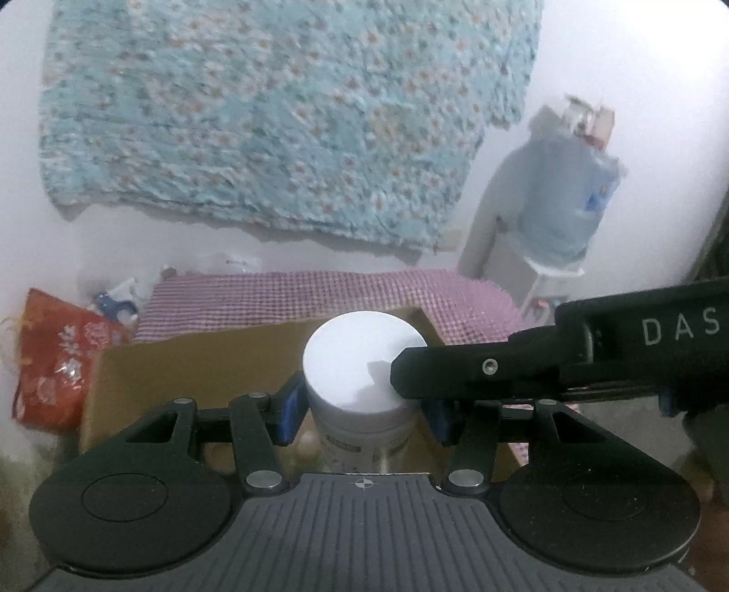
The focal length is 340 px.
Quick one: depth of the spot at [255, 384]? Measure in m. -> That's 0.314m.
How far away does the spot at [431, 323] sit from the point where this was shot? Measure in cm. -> 31.0cm, roughly.
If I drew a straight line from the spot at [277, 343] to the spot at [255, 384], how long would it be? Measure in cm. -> roughly 5.9cm
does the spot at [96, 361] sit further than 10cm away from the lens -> yes
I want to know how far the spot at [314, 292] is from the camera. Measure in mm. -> About 491mm from the camera.
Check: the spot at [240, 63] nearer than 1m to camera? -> yes
